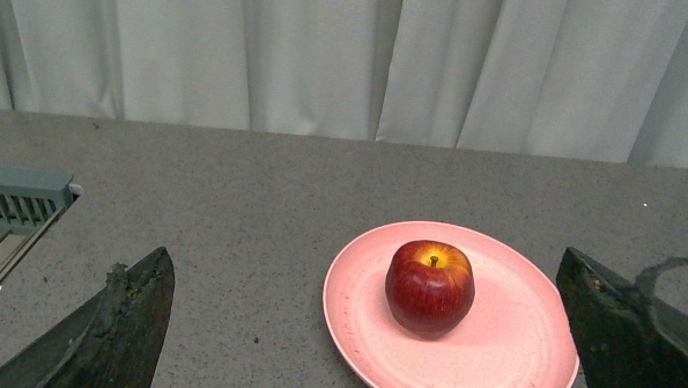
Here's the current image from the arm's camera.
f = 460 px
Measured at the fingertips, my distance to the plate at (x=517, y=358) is 36.7 cm.
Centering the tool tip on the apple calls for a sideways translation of 8.1 cm to the right.
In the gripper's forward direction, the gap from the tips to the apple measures 20.2 cm.
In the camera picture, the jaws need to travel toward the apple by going down.
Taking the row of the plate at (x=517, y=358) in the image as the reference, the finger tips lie above it.
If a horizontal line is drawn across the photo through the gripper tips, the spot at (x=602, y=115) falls above it.
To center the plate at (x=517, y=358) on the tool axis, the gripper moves 16.4 cm to the right and 26.9 cm down.
